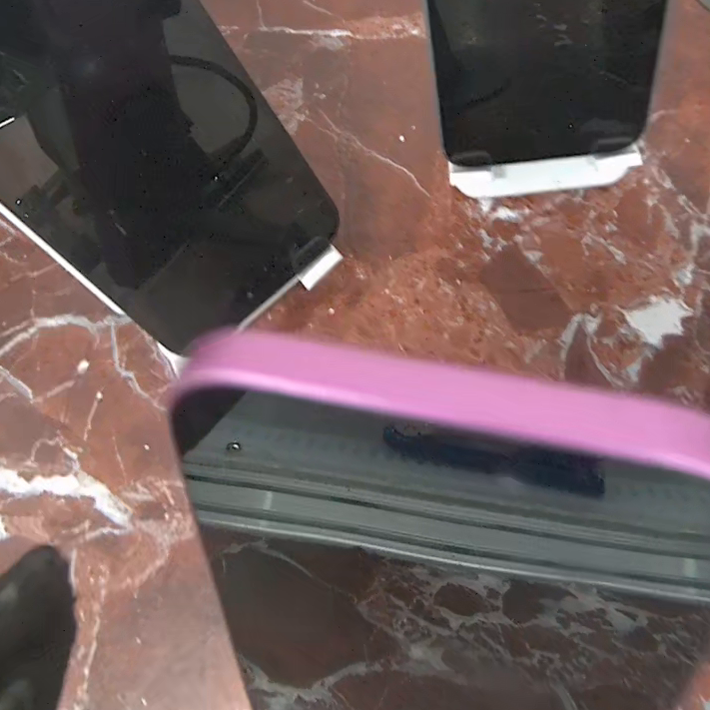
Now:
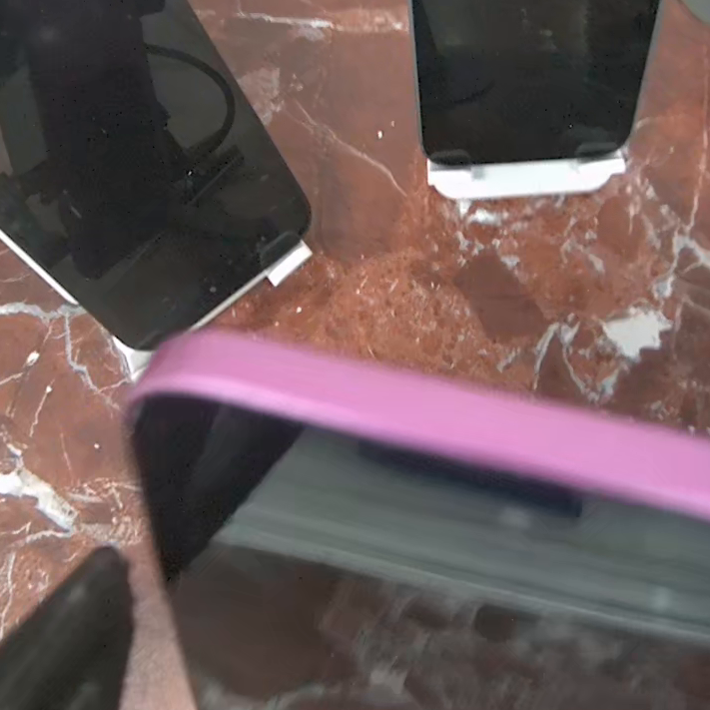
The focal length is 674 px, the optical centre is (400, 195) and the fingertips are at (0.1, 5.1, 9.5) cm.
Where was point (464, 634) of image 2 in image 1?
[496, 610]
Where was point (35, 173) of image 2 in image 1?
[60, 180]
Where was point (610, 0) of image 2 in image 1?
out of view
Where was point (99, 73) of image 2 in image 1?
[130, 93]
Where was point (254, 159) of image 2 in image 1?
[277, 162]
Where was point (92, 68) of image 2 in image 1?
[124, 89]
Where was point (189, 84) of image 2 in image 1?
[212, 92]
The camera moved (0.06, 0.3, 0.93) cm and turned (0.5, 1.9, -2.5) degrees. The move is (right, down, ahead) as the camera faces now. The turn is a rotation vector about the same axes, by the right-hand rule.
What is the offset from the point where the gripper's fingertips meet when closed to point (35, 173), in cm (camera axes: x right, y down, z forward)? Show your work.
Match in image 1: (60, 180)
Lens distortion: small, but non-square pixels can throw off triangulation
Depth by eye ≈ 17.5 cm
Right of the camera = (x - centre x) * depth / focal length = (35 - 400) * 17.5 / 674 = -9.5 cm
Down from the camera = (y - centre y) * depth / focal length = (173 - 195) * 17.5 / 674 = -0.6 cm
From the fingertips = (right, down, depth) - fingertips = (-9.5, -0.6, 17.5) - (0.1, 5.1, 9.5) = (-9.6, -5.7, 8.0) cm
Between the fingers? no
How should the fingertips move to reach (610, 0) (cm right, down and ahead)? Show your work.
Match in image 1: out of view, so can't triangulate
Depth by eye ≈ 18.8 cm
Right of the camera ≈ 5.9 cm
Down from the camera ≈ -5.1 cm
From the fingertips = (right, down, depth) - fingertips = (5.9, -5.1, 18.8) - (0.1, 5.1, 9.5) = (5.8, -10.2, 9.3) cm
Between the fingers? no
